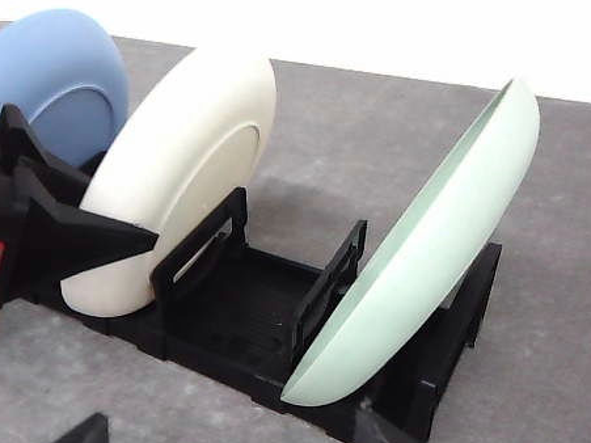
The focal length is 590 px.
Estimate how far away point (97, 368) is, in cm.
40.6
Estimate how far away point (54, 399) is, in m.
0.39
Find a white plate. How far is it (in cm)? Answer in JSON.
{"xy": [452, 215], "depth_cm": 22.1}
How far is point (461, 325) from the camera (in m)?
0.30
